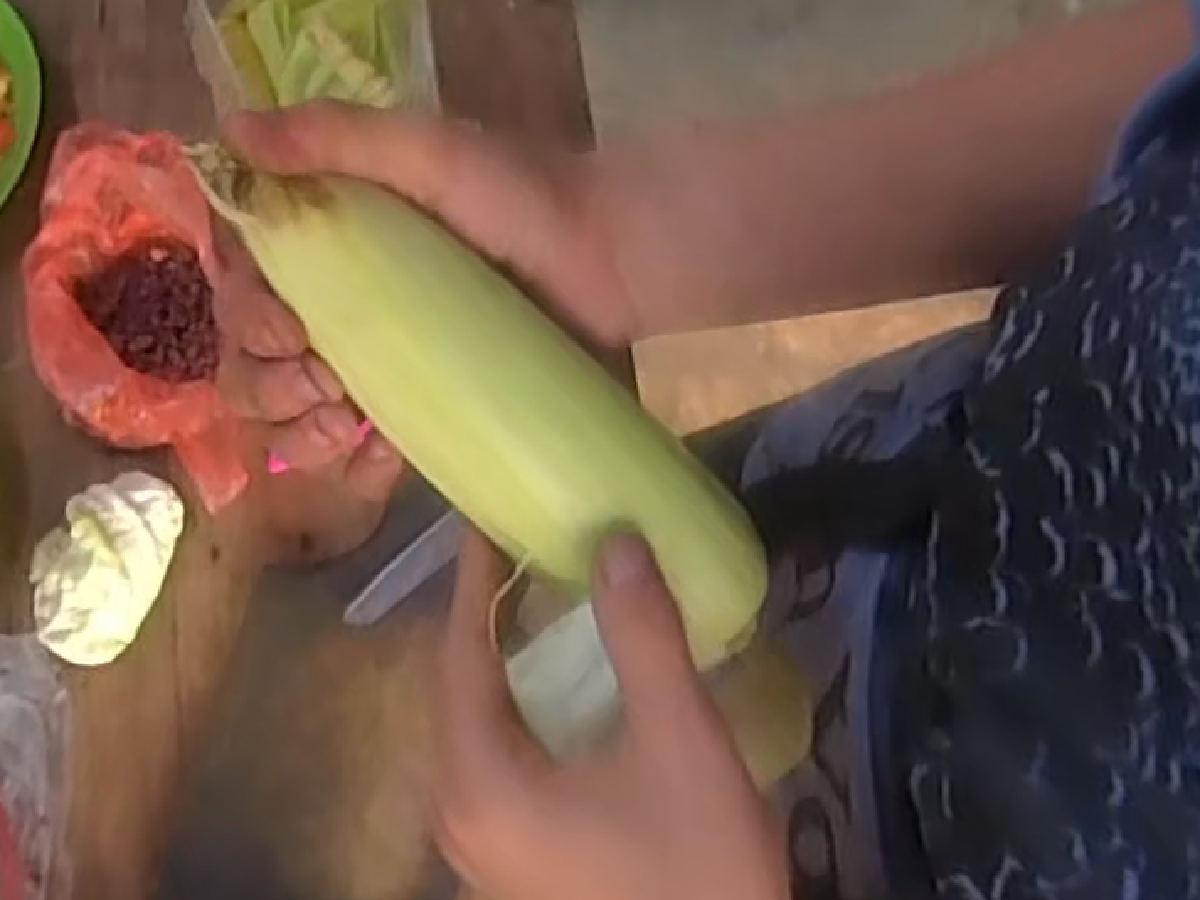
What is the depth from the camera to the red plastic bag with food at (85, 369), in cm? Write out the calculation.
Edges: (146, 131), (207, 510)
Physical span across the view ≈ 20.0 cm
Apparent span = √((207 - 146)² + (510 - 131)²) = 384 px
Focal length ≈ 1260 px
Depth = focal length × physical span / apparent span = 1260 × 20.0 / 384 = 65.6 cm
